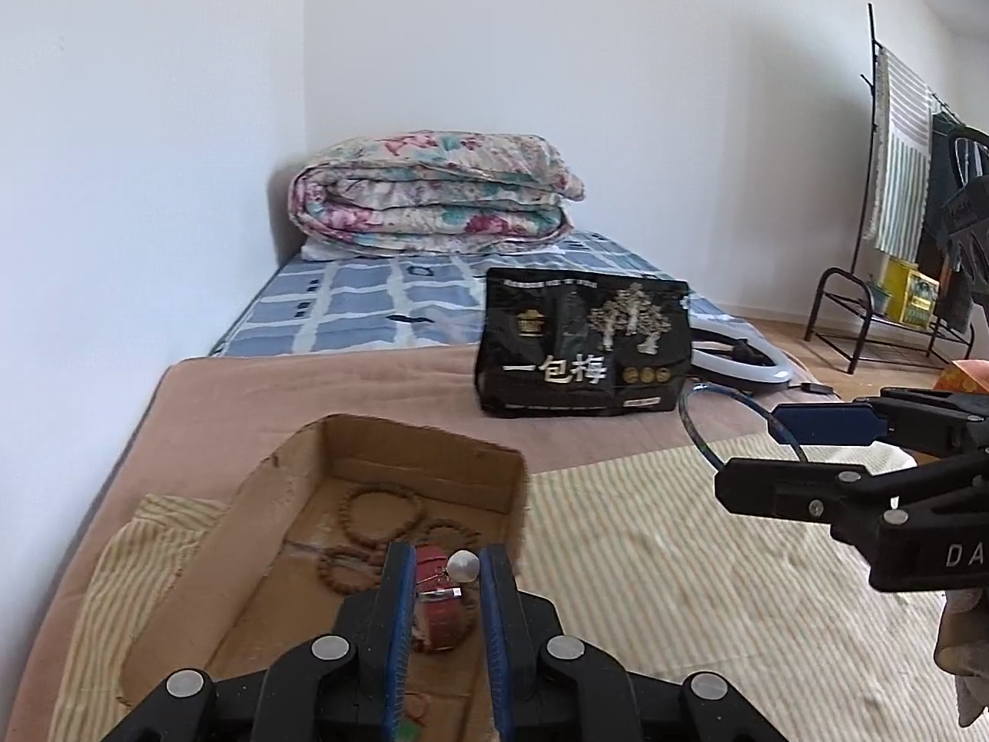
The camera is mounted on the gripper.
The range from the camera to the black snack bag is 46 cm.
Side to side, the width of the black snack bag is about 15 cm.
